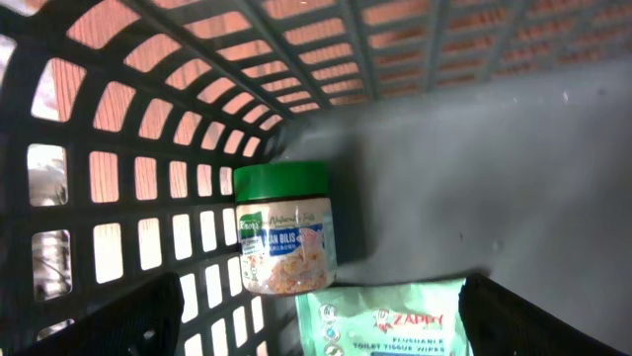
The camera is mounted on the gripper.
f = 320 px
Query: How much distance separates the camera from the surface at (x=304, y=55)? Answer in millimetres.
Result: Along the camera's viewing axis, the surface at (x=304, y=55) is 164 mm out.
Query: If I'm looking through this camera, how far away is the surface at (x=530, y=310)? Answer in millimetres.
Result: The depth of the surface at (x=530, y=310) is 70 mm.
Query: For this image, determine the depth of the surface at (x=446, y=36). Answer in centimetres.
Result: The surface at (x=446, y=36) sits 15.9 cm from the camera.
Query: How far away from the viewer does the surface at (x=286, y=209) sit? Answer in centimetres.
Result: The estimated depth of the surface at (x=286, y=209) from the camera is 19.9 cm.
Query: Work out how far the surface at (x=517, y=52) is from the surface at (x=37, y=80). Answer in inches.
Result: The straight-line distance between the surface at (x=517, y=52) and the surface at (x=37, y=80) is 9.1 in.
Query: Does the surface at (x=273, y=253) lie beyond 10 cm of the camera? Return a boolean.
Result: true
